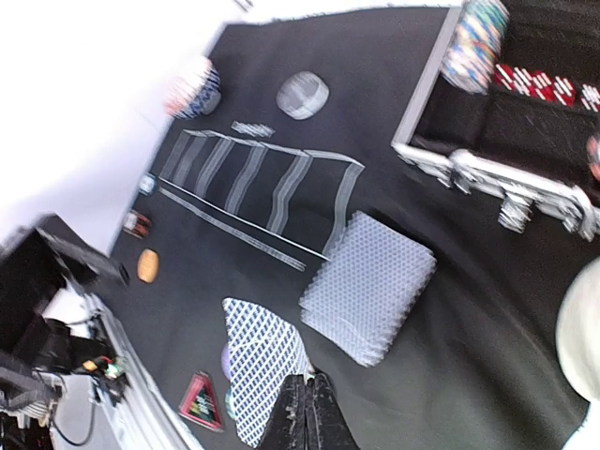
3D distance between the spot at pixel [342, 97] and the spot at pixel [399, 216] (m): 0.164
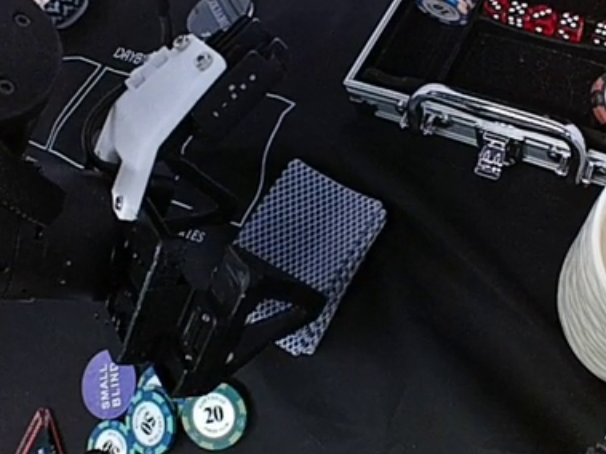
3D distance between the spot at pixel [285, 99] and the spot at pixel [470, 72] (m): 0.128
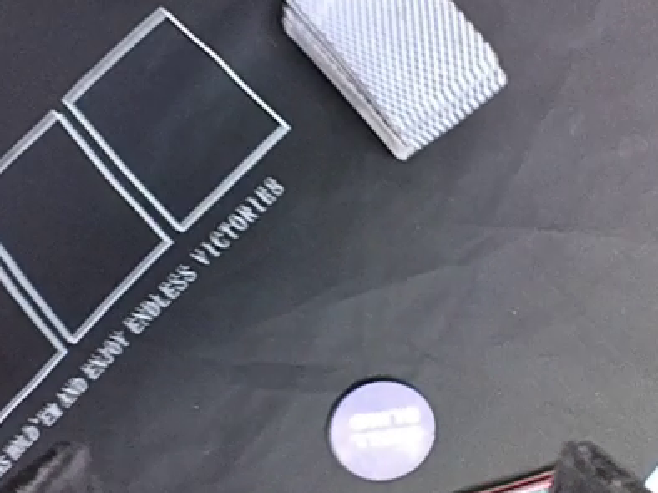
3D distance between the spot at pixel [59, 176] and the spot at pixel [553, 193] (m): 0.242
